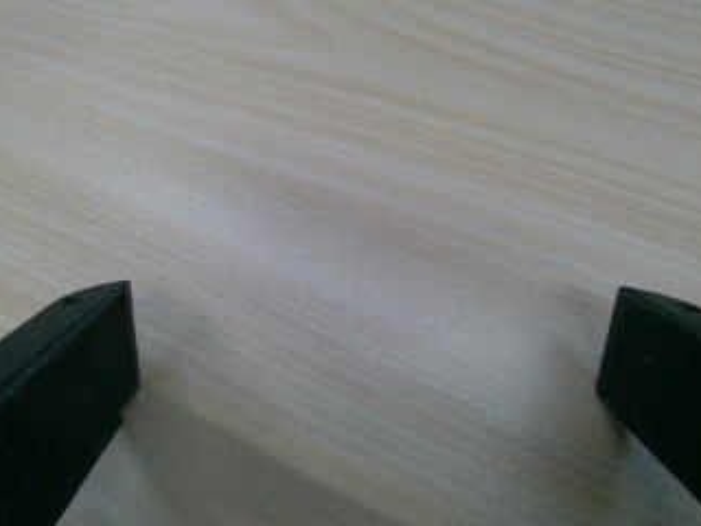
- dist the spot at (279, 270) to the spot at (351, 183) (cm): 3.7
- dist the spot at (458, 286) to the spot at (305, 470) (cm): 6.4
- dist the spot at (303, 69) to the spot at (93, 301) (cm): 12.3
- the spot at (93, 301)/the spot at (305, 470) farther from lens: spot at (305, 470)
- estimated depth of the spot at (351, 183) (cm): 15.1
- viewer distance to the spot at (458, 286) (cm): 13.8
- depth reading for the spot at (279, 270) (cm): 13.8
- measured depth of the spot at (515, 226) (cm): 14.6
